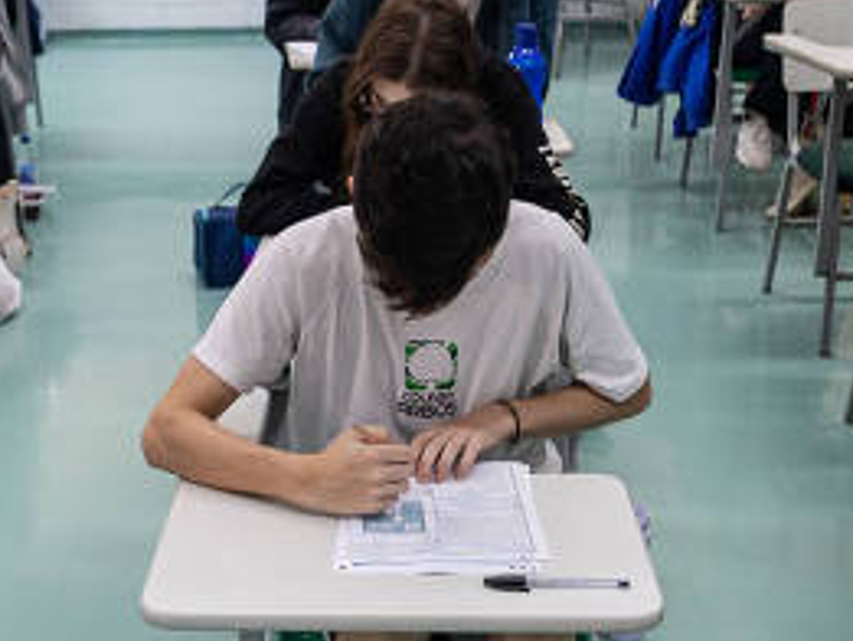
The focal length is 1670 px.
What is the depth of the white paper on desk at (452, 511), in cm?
181.8
